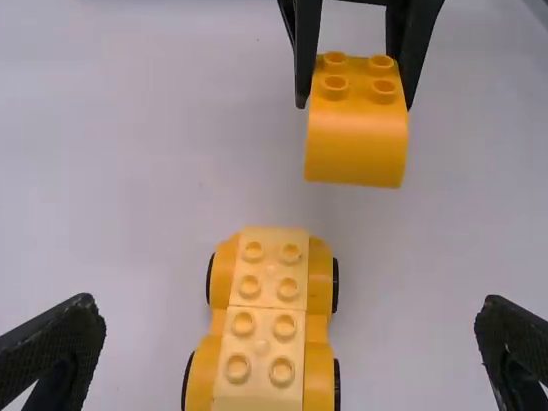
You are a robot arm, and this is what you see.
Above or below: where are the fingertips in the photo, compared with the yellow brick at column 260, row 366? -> In the photo, the fingertips are above the yellow brick at column 260, row 366.
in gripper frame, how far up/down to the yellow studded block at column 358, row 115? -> For the arm to point straight at the yellow studded block at column 358, row 115, its up/down shift in the end effector's frame is 3.6 cm up.
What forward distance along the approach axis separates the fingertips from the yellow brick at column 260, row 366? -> Looking down the gripper's axis, the fingertips are behind the yellow brick at column 260, row 366 by 2.5 cm.
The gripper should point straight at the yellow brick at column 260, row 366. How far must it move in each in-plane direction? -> Aligning the claw with the yellow brick at column 260, row 366 in the gripper's own frame takes 1.0 cm to the left and 5.1 cm down.
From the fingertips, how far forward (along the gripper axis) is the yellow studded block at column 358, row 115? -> Projected onto the approach axis, the distance from the fingertips to the yellow studded block at column 358, row 115 comes to 4.7 cm.
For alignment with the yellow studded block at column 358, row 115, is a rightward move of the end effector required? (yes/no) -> yes
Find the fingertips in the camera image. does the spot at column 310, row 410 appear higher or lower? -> The spot at column 310, row 410 is lower in the camera image.
